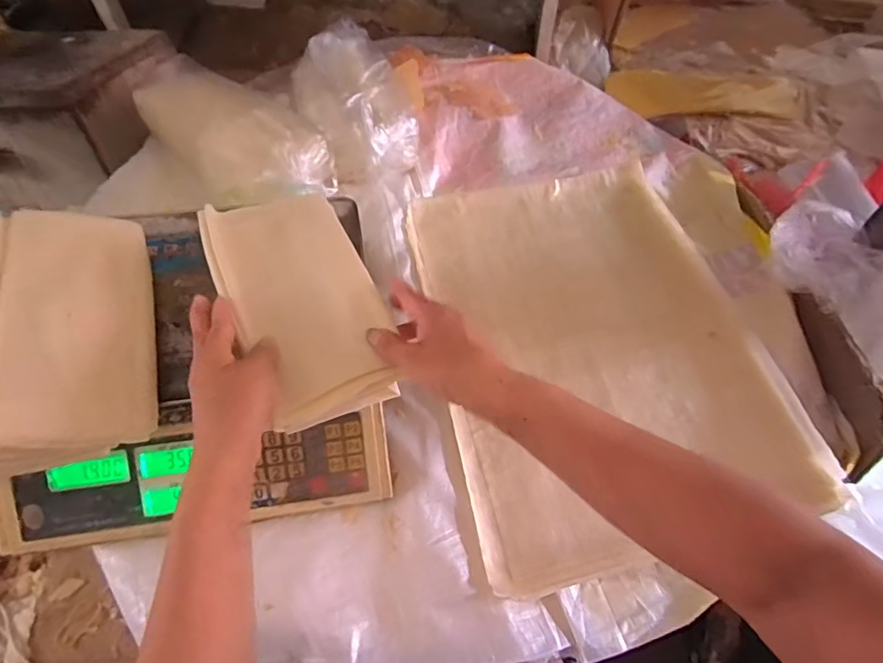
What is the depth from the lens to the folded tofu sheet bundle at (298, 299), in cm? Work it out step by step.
Edge pixels: (262, 204), (348, 413)
Actual span parallel to the image plane ≈ 20.1 cm
Span in the image = √((348 - 262)² + (413 - 204)²) = 226 px
Focal length ≈ 520 px
Distance from the camera = focal length · actual span / span in the image = 520 · 20.1 / 226 = 46.2 cm
